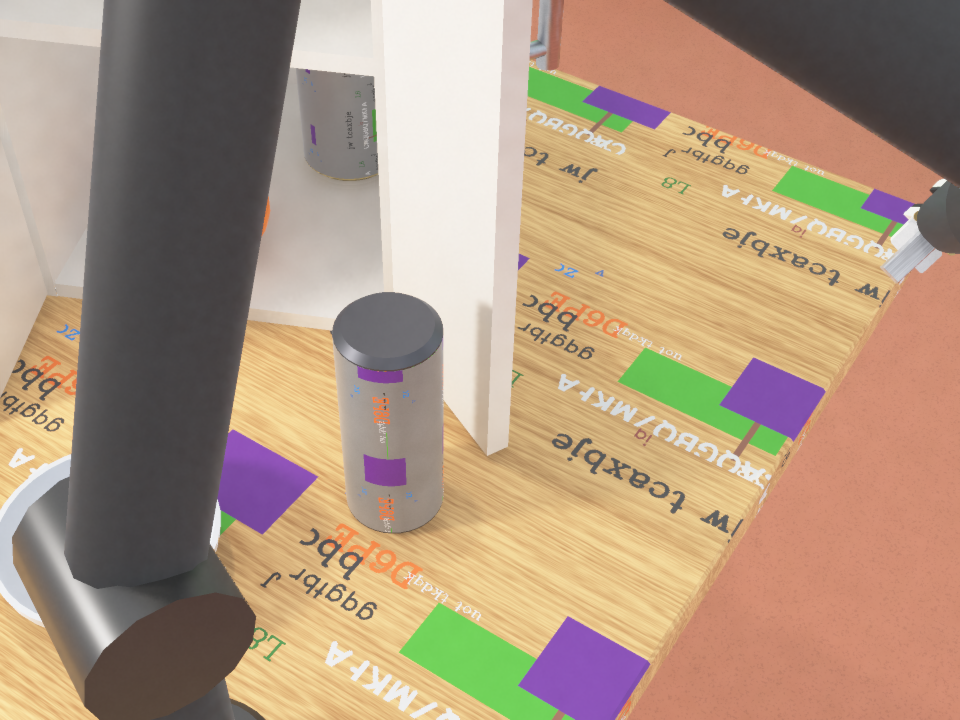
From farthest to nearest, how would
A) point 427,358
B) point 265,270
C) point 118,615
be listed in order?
1. point 265,270
2. point 427,358
3. point 118,615

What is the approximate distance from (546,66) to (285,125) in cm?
38.0

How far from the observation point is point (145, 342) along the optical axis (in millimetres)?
355

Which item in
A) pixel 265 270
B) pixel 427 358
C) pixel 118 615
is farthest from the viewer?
pixel 265 270

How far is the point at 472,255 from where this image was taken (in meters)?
0.636

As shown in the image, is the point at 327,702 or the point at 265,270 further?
the point at 265,270

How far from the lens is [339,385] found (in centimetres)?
61.9

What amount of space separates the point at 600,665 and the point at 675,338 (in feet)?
0.785

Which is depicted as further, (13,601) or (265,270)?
(265,270)

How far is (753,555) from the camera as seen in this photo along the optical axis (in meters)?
1.637

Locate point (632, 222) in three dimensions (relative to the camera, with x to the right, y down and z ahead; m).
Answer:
(0.104, -0.094, 0.872)

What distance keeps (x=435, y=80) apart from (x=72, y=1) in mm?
219

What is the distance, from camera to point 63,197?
79.9cm

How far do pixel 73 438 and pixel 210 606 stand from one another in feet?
0.241

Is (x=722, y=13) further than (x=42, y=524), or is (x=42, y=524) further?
(x=42, y=524)

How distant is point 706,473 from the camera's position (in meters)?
0.719

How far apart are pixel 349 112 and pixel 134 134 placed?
1.727ft

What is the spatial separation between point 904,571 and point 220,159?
1470 mm

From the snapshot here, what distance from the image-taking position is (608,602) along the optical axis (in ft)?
2.157

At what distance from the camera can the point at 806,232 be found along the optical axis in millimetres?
868

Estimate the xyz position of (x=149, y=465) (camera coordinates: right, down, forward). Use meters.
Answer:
(-0.099, 0.032, 0.383)

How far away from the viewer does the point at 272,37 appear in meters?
0.311

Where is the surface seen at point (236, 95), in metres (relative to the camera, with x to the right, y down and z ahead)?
(-0.060, -0.065, 0.314)
